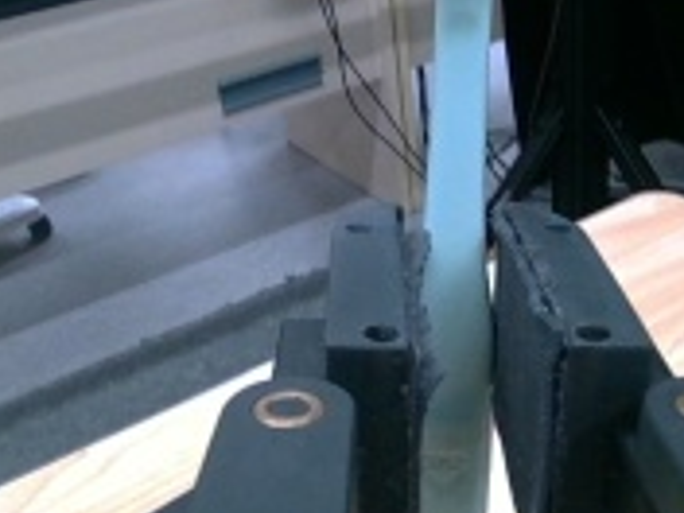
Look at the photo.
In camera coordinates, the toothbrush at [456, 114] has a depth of 9.6 cm.
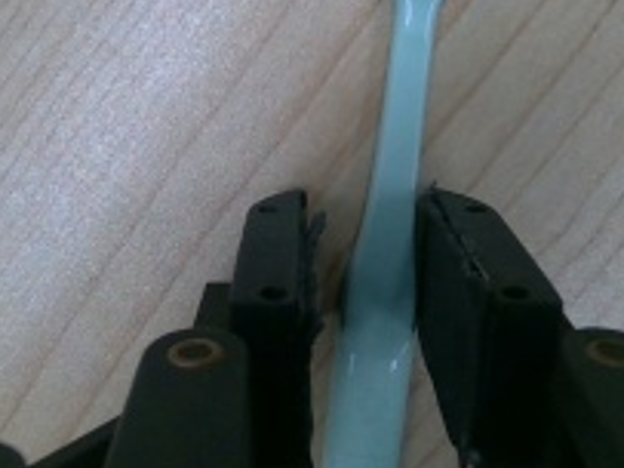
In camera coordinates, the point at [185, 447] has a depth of 5.8 cm.
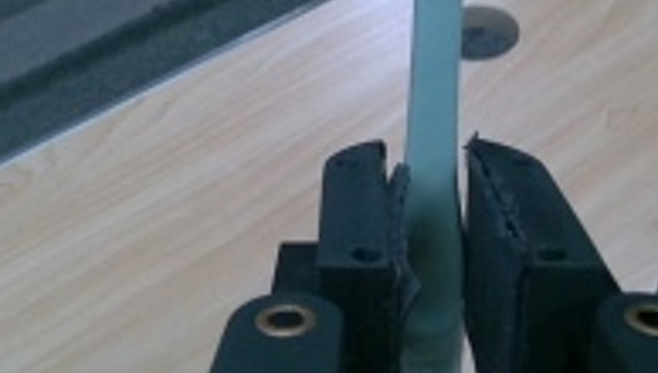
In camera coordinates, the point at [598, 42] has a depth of 40.0 cm.
